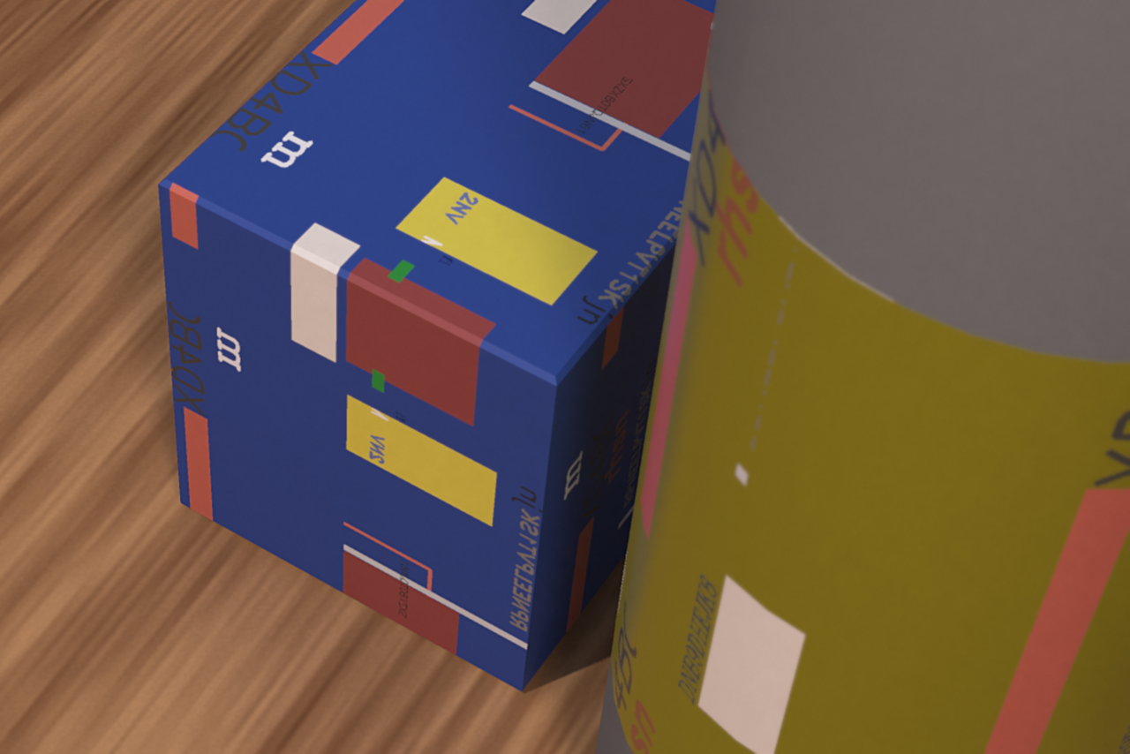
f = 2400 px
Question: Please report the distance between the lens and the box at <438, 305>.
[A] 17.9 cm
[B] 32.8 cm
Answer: B

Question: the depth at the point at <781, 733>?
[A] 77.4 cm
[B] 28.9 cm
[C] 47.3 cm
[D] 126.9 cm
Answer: B

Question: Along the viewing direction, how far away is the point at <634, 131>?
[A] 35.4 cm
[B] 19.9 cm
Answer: A

